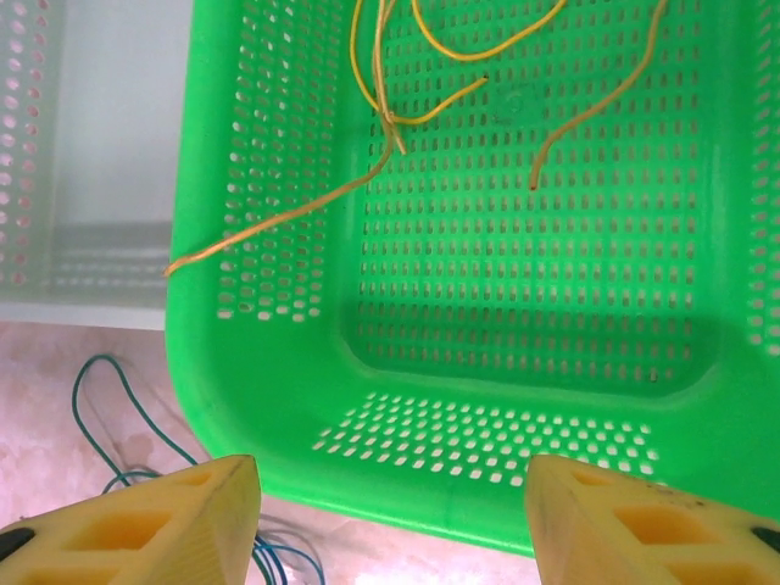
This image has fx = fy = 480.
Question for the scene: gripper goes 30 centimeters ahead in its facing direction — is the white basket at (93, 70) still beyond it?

yes

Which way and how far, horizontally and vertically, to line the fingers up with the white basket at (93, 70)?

23.7 centimeters left and 7.1 centimeters up.

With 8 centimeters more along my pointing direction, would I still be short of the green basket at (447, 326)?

yes

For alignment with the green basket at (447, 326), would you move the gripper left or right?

Right, I think.

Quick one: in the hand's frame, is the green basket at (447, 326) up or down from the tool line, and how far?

It's 5.4 centimeters down.

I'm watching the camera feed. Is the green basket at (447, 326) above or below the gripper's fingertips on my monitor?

The green basket at (447, 326) appears above the gripper's fingertips in the image.

